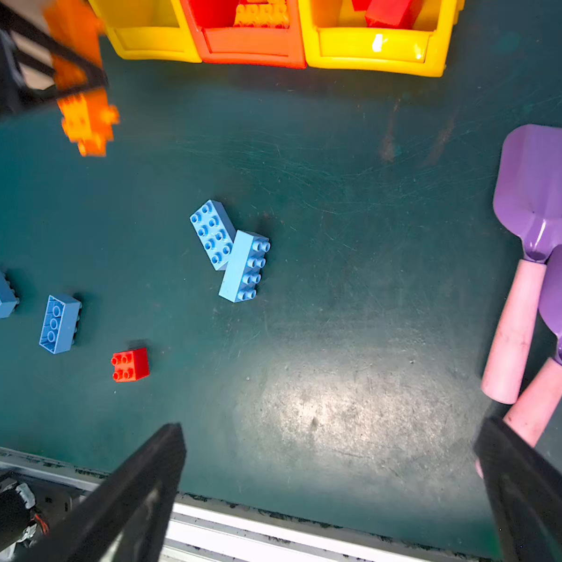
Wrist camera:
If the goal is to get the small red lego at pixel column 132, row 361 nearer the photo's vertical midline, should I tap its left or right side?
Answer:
Left.
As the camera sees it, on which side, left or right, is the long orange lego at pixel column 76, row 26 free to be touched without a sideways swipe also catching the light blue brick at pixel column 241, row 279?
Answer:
Left.
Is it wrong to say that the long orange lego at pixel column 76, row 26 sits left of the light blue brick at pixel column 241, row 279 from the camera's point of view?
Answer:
No.
